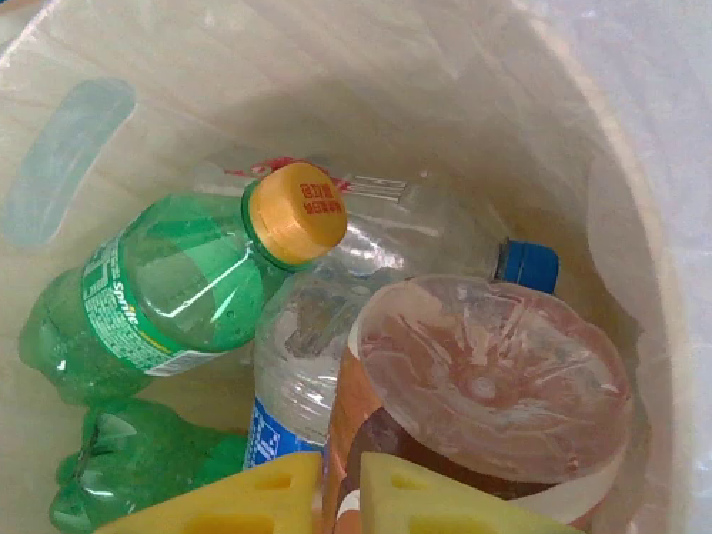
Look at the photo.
Please compute the straight-line distance between point <237, 197> and the orange-brown bottle @ <492, 379>. Answer: Approximately 11.2 centimetres
How far is it from point <296, 387> over to point <350, 74>? Answer: Approximately 12.3 centimetres
Give an estimate of the distance between point <270, 453> and point <204, 79>. Answer: Approximately 15.0 centimetres
What depth would a depth sensor at the camera report for the orange-brown bottle @ <492, 379>? Answer: Approximately 10.9 centimetres
What's the distance to point <661, 439> from the camera position? Answer: Approximately 9.3 centimetres
Need depth of point <237, 197> from the camera. Answer: Approximately 18.7 centimetres
